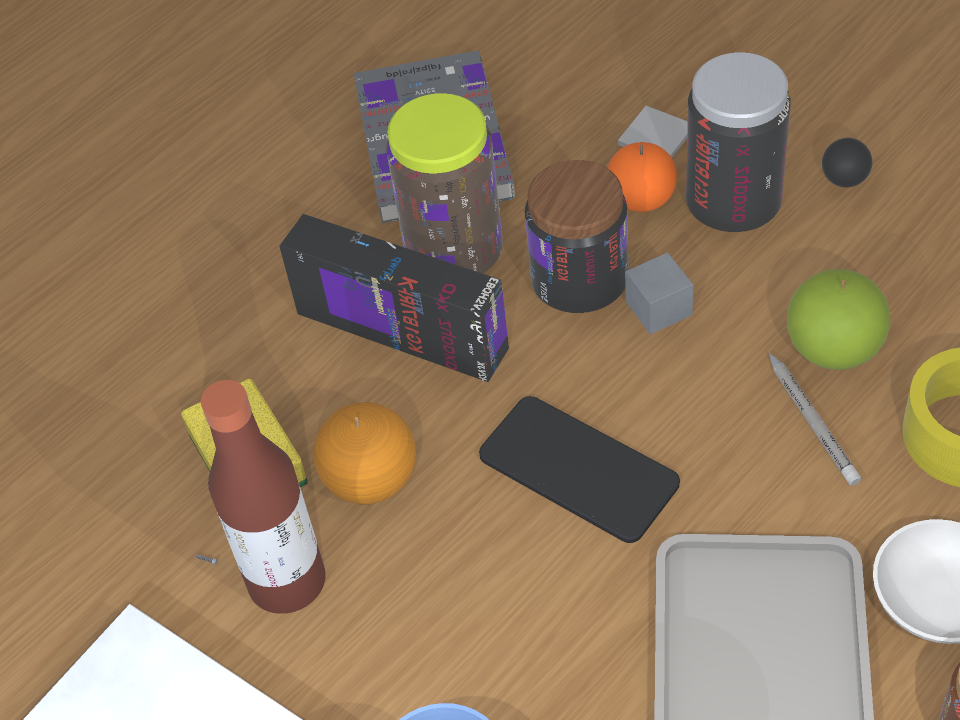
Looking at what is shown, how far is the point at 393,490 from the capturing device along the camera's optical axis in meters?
1.257

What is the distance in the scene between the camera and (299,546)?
1183 millimetres

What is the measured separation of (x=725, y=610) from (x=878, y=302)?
274mm

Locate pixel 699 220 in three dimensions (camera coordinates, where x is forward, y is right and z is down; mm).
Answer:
(1430, 189, -120)

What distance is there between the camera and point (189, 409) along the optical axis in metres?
1.317

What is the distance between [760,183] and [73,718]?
686 mm

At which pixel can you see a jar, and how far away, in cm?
(445, 181), 131.3 cm

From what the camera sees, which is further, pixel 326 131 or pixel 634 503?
pixel 326 131

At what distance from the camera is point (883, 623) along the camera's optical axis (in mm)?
1191

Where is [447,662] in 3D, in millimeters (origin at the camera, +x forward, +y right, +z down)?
(1201, -23, 219)

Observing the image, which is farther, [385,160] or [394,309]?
[385,160]

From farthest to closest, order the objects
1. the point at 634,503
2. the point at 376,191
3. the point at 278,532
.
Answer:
1. the point at 376,191
2. the point at 634,503
3. the point at 278,532

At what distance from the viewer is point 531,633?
120.9cm

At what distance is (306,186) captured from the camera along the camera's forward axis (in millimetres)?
1503

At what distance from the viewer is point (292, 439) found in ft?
4.373

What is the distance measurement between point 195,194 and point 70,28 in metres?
0.283

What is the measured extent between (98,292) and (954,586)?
75.2 centimetres

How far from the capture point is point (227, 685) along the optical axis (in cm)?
117.4
